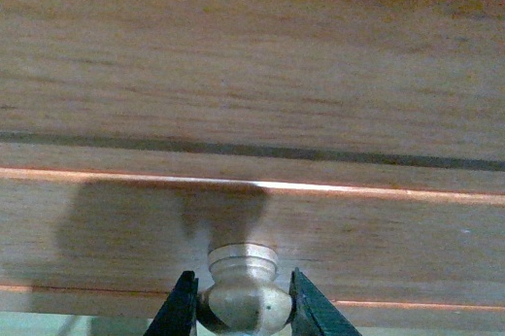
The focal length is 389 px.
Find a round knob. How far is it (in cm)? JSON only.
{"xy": [244, 306], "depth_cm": 8.6}
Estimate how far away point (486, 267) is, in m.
0.11
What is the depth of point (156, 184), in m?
0.08
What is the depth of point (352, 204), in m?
0.08
